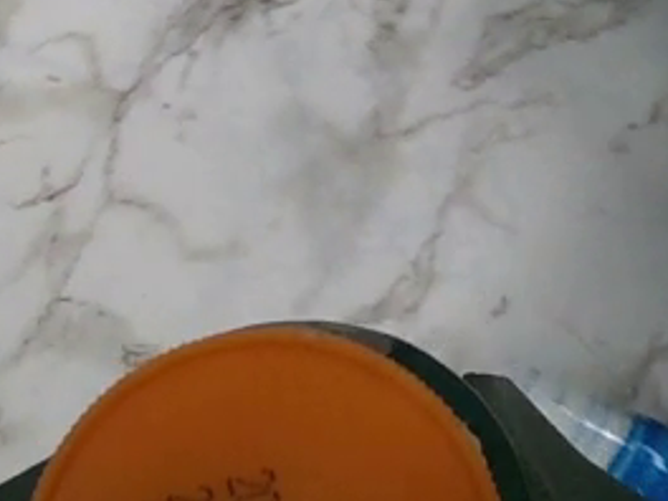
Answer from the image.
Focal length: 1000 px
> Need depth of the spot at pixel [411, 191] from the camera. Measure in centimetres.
34.5 cm
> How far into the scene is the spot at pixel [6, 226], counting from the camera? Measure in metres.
0.375 m
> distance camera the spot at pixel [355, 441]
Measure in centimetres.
7.4 cm
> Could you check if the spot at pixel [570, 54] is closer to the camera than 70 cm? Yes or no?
yes
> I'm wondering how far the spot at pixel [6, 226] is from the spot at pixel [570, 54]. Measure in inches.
8.4 in
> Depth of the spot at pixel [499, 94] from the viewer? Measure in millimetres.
343 mm
